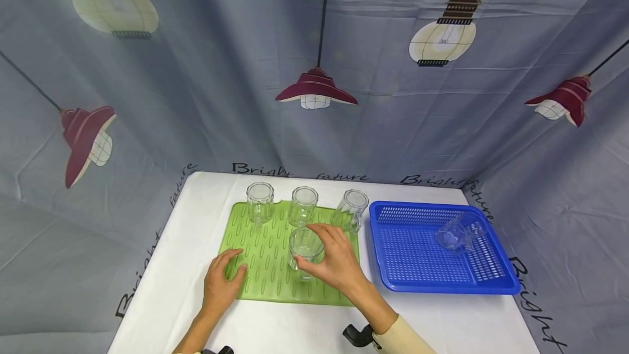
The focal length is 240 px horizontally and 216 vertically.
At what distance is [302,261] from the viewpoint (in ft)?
1.57

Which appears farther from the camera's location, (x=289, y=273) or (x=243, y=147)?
(x=243, y=147)

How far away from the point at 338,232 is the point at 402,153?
1.273 ft

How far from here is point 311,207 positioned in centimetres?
70.5

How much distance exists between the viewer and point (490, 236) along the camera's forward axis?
2.196 ft

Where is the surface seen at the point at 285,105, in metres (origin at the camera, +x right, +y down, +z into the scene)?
(-0.069, -0.191, 0.569)

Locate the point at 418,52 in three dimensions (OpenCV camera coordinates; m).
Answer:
(0.208, -0.277, 0.481)

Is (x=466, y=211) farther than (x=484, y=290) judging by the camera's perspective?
Yes

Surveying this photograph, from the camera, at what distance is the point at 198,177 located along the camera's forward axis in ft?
2.70

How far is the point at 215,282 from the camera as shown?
53.2cm

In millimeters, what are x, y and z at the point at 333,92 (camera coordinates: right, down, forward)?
(45, -222, 560)

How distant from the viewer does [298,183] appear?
871 mm

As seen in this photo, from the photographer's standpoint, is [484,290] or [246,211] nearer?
[484,290]

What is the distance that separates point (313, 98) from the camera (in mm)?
592

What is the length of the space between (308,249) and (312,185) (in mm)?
307

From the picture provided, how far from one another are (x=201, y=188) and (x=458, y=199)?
0.93m

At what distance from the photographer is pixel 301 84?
542mm

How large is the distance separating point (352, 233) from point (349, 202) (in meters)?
0.12

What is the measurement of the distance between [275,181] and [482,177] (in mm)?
724

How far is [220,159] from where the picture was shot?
0.78 m

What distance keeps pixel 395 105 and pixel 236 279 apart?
599 millimetres
